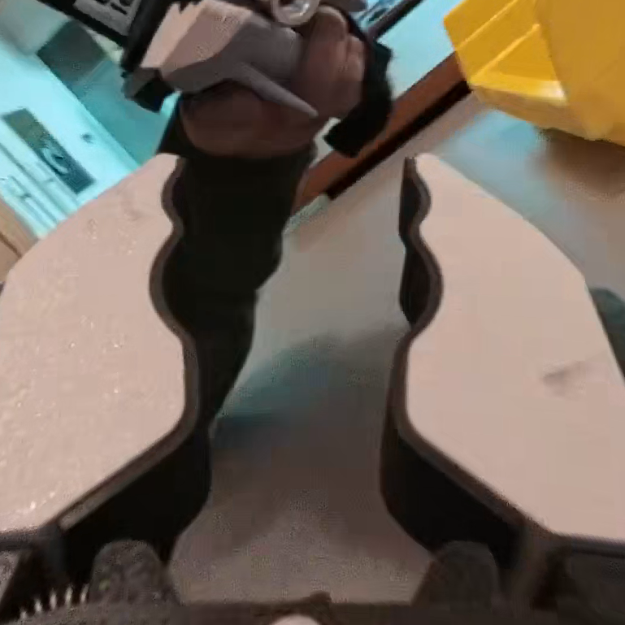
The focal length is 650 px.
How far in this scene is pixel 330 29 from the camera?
0.26 metres

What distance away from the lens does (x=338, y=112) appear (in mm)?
293

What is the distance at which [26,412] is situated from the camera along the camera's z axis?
0.08 metres

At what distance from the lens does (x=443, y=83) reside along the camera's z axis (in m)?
0.70

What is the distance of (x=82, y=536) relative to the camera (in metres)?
0.07

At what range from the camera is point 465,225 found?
0.10 meters

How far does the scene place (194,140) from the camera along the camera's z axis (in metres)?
0.30

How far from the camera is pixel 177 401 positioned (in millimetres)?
78
